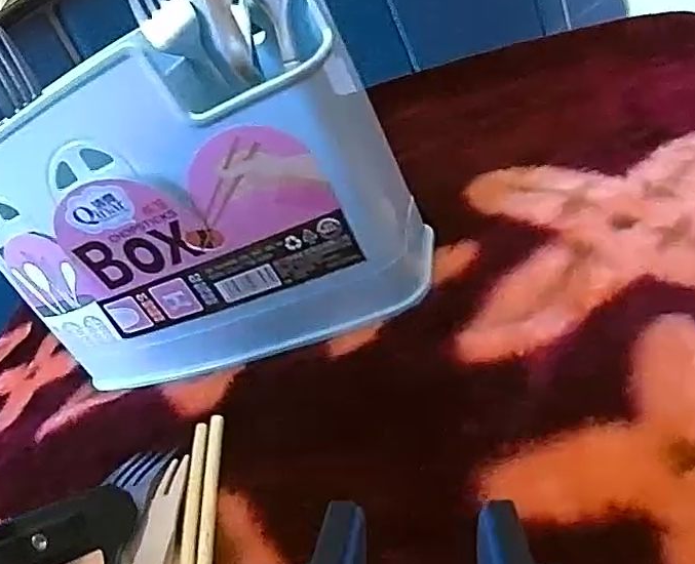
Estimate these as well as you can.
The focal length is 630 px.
Depth reading at the point at (114, 190)?
22.4 cm.
If I'm looking through this camera, how far away is the point at (170, 149)?
21.4 cm.
Estimate the camera's range to the point at (257, 113).
20.5 cm.
